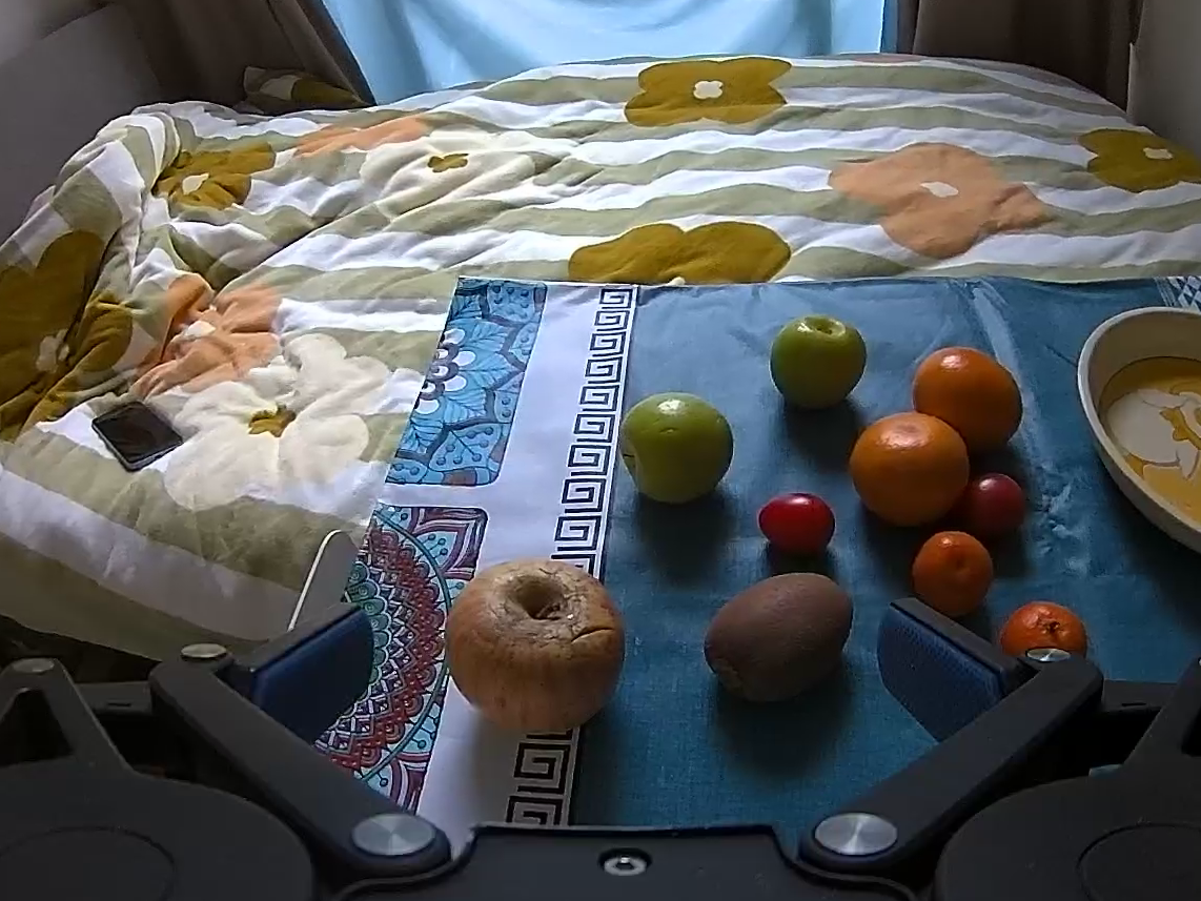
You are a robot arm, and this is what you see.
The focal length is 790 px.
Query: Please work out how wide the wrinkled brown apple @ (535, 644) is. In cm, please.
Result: 6.7 centimetres
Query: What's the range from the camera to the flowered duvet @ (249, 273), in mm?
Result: 1013 millimetres
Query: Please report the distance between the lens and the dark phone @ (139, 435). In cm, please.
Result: 78.1 centimetres
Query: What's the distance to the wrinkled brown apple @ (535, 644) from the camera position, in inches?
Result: 11.0 inches
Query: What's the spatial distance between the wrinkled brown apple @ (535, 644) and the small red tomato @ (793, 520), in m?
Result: 0.138 metres
